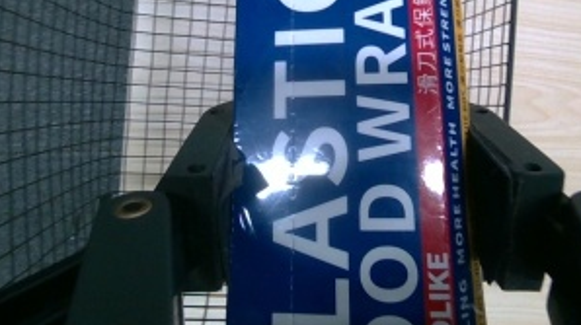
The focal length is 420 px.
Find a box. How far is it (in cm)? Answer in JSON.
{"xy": [342, 113], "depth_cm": 8.4}
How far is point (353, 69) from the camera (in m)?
0.086
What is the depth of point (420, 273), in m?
0.077
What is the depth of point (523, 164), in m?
0.073
